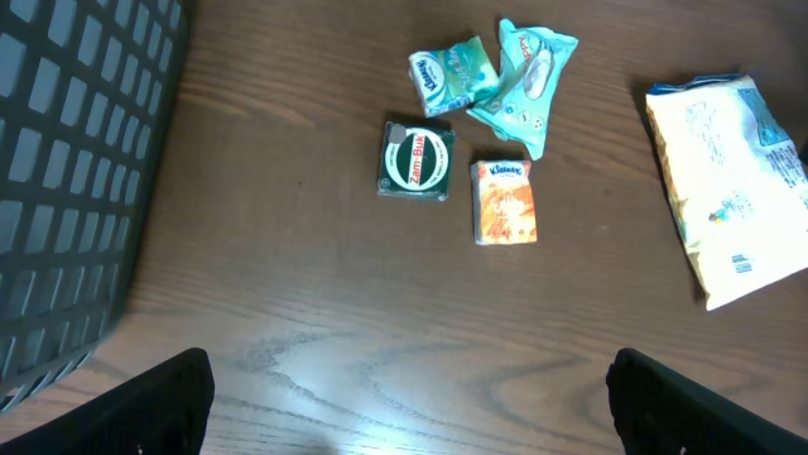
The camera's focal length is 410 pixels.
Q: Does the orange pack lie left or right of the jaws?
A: Confirmed: right.
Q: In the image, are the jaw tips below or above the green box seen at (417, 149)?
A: The jaw tips appear below the green box seen at (417, 149) in the image.
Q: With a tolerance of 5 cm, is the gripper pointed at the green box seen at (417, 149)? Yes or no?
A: yes
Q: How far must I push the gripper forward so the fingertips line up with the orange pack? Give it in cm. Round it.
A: Roughly 26 cm ahead of the tips.
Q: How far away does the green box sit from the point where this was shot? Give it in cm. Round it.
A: Roughly 36 cm from the viewpoint.
